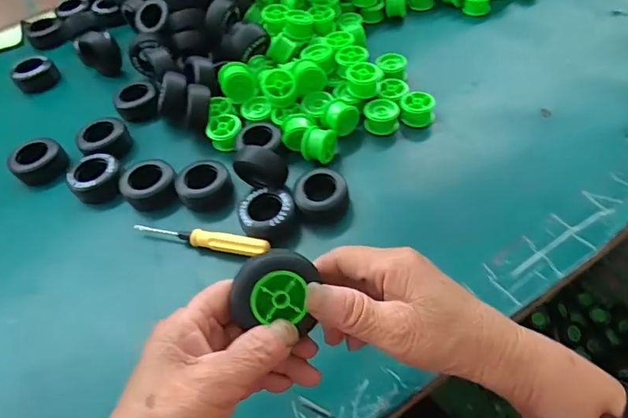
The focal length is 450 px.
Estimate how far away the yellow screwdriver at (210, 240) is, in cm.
39.5
